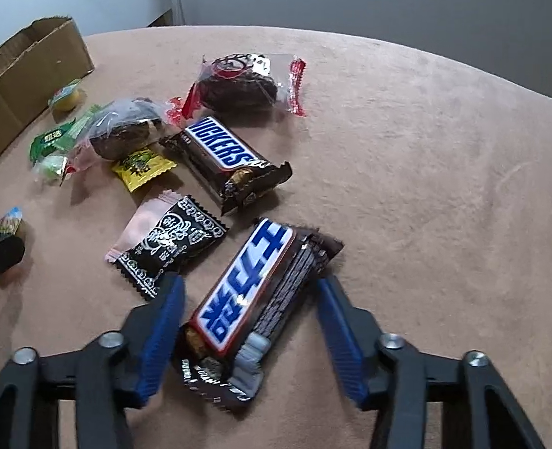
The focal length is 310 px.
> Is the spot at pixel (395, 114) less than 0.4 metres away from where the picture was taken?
Yep.
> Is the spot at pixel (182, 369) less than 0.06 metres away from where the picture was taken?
Nope.
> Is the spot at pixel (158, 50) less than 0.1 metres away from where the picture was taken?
Nope.
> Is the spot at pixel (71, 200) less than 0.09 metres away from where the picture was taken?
Nope.
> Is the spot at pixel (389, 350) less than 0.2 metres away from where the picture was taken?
Yep.
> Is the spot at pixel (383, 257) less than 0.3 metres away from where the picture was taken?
Yep.
